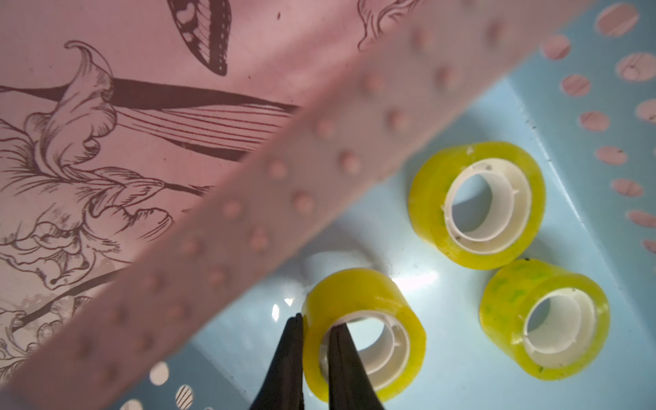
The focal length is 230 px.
<question>Along the approach axis only, how far from the fingertips to the big yellow tape roll at pixel <483, 248> in centimeters? Digits only.</question>
<answer>1.7</answer>
<question>Move the jaws to point at the small yellow tape roll at pixel <554, 349>: how far each way in centimeters?</question>
<answer>11.4 right / 2.1 down</answer>
<question>In the wrist cam view, is the big yellow tape roll at pixel <483, 248> up or down from where the gripper points, and by how much in centimeters?</question>
<answer>2.7 up</answer>
<question>The big yellow tape roll at pixel <483, 248> sideways from the fingers: how far in centimeters?</question>
<answer>7.1 right</answer>
